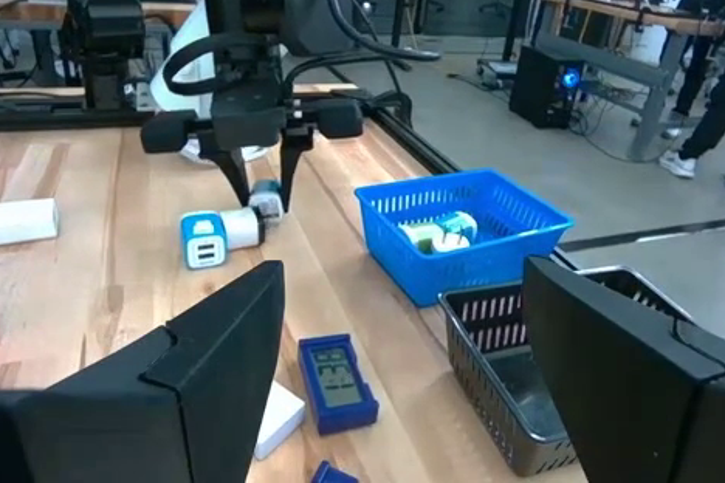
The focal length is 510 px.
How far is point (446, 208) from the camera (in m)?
0.48
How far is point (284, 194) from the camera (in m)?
0.47
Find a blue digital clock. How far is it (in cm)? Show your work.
Location: (343, 403)
Edges: (307, 388), (360, 375)
Apparent size = √((360 - 307)² + (388 - 375)²) = 55 px
True size ≈ 3.3 cm
Depth = focal length × true size / apparent size = 510 × 3.3 / 55 = 30.6 cm
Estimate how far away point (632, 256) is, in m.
2.18
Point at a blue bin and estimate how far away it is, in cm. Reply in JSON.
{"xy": [498, 257], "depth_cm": 38.4}
